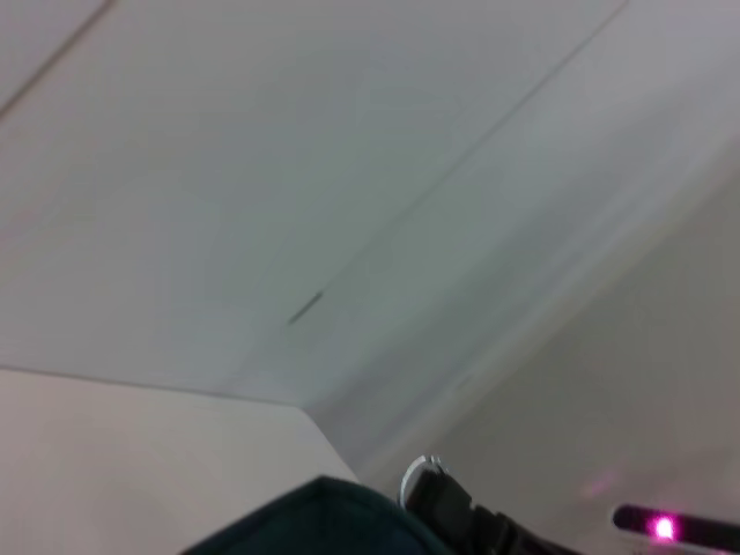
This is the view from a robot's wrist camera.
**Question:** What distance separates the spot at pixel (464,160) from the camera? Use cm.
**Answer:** Approximately 63.7 cm.

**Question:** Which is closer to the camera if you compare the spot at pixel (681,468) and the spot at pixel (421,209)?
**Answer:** The spot at pixel (421,209).

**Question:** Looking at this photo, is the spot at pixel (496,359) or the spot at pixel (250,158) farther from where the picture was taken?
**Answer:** The spot at pixel (496,359).

